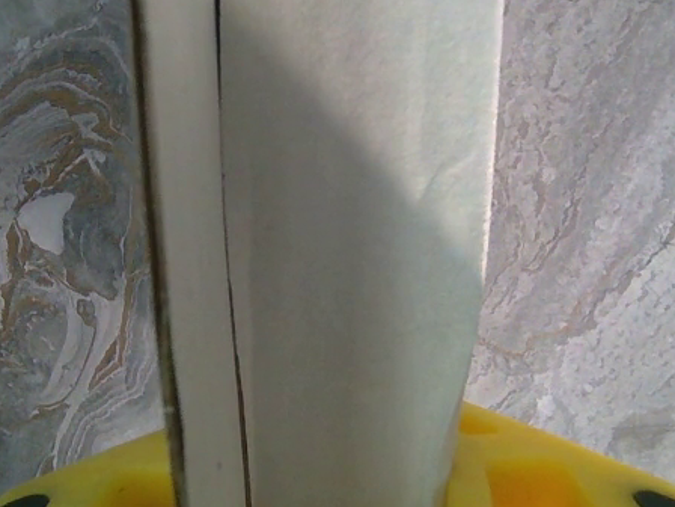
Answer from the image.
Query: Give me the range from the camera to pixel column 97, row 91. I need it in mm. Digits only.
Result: 186
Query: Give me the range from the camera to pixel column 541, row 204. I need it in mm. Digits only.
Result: 189
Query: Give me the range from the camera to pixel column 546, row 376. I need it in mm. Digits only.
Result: 202
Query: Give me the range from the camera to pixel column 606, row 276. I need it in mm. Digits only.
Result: 193
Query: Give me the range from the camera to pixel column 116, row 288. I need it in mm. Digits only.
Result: 201
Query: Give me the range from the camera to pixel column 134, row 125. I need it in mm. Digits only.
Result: 188
